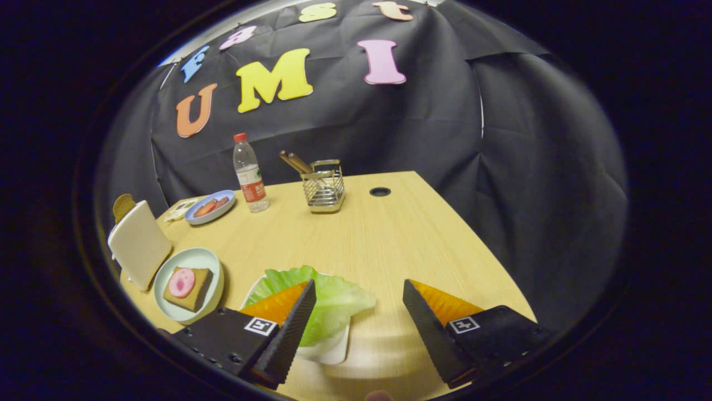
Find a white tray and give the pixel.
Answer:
[328, 351]

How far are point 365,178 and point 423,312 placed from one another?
21.19 inches

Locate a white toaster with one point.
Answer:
(139, 245)

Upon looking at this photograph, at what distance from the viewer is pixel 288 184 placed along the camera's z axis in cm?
62.3

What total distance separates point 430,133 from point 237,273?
834 mm

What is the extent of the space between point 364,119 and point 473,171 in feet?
1.835

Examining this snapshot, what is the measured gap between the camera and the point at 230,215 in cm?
43.2

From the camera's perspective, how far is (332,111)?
62.1cm

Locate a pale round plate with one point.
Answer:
(214, 267)

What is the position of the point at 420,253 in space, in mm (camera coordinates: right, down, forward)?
(91, 86, 255)

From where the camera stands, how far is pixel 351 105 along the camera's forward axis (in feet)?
2.012

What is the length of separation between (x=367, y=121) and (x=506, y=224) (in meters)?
0.745

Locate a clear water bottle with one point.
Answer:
[249,174]

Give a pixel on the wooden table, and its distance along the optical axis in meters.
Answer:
(389,245), 0.283 meters

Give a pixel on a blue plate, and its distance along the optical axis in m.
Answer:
(210,207), 0.423 m

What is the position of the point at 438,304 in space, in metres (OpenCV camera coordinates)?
(0.052, 0.079, 0.094)

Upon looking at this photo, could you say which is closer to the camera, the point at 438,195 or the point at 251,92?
the point at 438,195

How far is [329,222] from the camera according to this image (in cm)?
37.3

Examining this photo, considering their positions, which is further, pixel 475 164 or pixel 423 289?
pixel 475 164

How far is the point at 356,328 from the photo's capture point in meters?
0.143

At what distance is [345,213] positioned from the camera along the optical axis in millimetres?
407

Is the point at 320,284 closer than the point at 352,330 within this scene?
No

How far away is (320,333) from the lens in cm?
13.1
